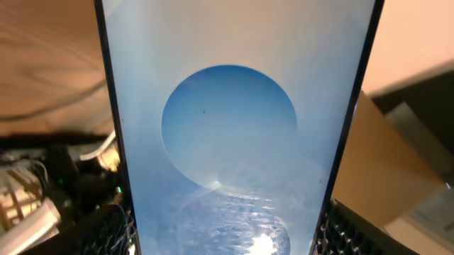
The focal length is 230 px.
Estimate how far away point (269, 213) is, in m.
0.093
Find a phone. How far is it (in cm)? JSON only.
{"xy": [235, 71], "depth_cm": 7.3}
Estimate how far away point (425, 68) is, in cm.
52.4
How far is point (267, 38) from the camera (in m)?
0.069
